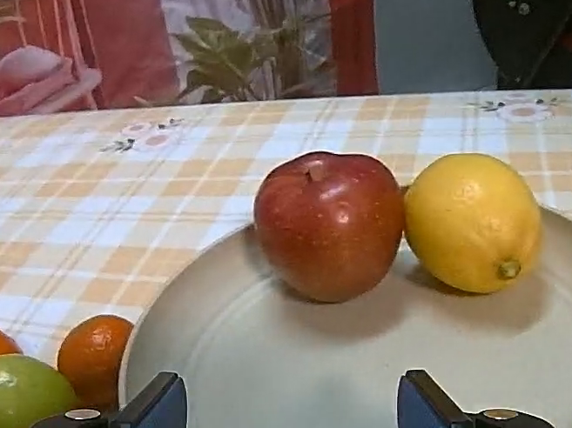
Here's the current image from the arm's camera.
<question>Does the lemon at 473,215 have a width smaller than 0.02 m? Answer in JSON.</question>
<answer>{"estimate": false}</answer>
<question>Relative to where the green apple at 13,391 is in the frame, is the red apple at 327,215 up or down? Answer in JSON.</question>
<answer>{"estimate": "up"}</answer>
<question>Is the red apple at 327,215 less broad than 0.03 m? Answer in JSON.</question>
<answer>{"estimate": false}</answer>
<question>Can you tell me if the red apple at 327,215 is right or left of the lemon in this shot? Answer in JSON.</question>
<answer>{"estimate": "left"}</answer>
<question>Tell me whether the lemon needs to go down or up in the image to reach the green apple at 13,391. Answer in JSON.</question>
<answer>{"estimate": "down"}</answer>
